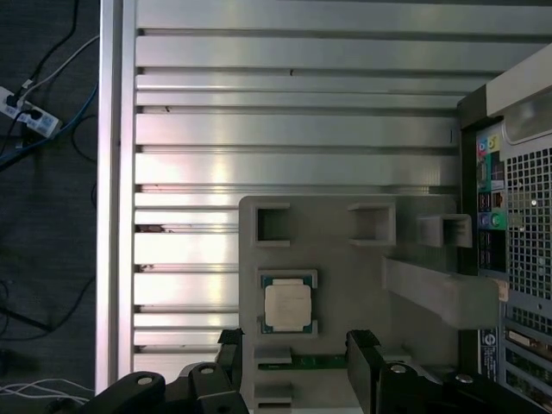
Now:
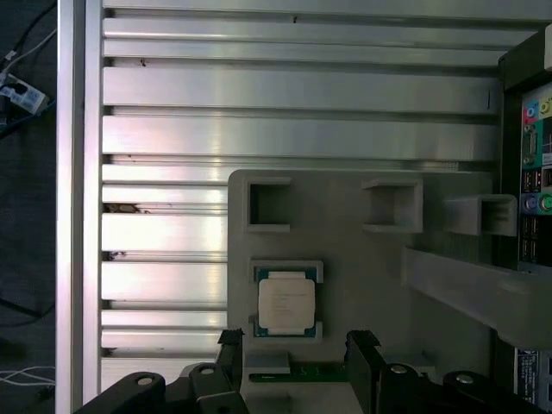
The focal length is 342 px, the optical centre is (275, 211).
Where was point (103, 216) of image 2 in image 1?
[136, 235]
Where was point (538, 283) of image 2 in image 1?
[466, 281]
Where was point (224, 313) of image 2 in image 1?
[236, 314]
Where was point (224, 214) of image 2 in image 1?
[236, 232]
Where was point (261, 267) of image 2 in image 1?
[267, 276]
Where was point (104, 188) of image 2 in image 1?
[136, 212]
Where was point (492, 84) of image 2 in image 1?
[453, 122]
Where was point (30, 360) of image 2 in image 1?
[41, 372]
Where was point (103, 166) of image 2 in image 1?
[136, 194]
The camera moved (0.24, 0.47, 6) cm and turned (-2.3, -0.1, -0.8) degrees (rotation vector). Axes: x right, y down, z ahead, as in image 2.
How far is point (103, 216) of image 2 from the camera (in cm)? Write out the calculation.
In image 1: (136, 235)
Lens distortion: small
Without the rotation = (136, 235) rotated by (2.3, 0.1, 0.8) degrees = (137, 219)
Disparity in x = 137 − 103 = 34 px
Pixels from centre = 137 − 275 = -138 px
Depth = (focal length × move right − pixels from centre × move ahead) / disparity = (342 × 0.24 − (-138) × 6) / 34 = (82.08 − (-828)) / 34 = 910.08 / 34 = 26.8 cm
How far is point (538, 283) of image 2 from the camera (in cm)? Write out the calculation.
In image 1: (466, 281)
Lens distortion: small
Without the rotation = (466, 281) rotated by (2.3, 0.1, 0.8) degrees = (464, 270)
Disparity in x = 464 − 538 = -74 px
Pixels from centre = 464 − 275 = 189 px
Depth = (focal length × move right − pixels from centre × move ahead) / disparity = (342 × 0.24 − 189 × 6) / (-74) = (82.08 − 1134) / (-74) = -1051.92 / (-74) = 14.2 cm
